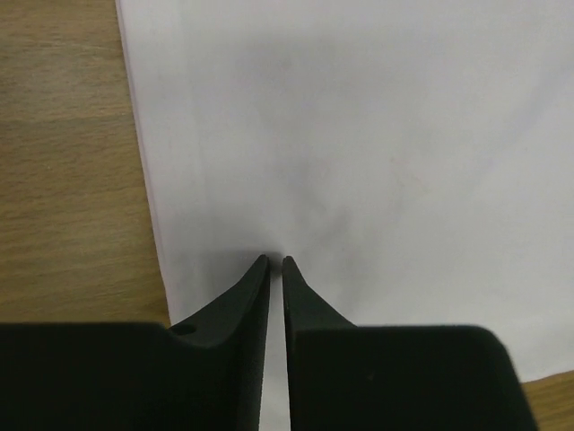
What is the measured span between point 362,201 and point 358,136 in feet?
0.093

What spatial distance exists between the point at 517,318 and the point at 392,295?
0.085 meters

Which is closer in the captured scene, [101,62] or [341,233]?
[101,62]

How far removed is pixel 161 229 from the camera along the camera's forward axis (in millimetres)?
139

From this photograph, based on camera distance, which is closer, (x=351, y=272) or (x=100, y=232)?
(x=100, y=232)

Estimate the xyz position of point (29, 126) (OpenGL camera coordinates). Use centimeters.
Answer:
(-8.8, 3.2, -11.7)

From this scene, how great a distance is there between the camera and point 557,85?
0.155m

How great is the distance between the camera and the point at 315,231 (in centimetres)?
15.3

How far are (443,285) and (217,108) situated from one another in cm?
13.9

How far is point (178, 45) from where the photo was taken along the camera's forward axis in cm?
11.9

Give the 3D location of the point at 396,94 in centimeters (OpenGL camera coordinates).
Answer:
(4.3, 5.0, -14.1)

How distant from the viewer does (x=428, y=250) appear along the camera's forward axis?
0.170 m

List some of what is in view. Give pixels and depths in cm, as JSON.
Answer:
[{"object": "white cloth", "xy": [378, 135], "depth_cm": 14.5}]

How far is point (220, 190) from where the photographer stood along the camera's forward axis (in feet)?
0.454

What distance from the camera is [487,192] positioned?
16.6 centimetres

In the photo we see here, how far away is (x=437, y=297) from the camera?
0.593ft

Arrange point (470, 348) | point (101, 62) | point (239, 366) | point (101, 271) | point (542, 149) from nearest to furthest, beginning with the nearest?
point (470, 348) < point (239, 366) < point (101, 62) < point (101, 271) < point (542, 149)
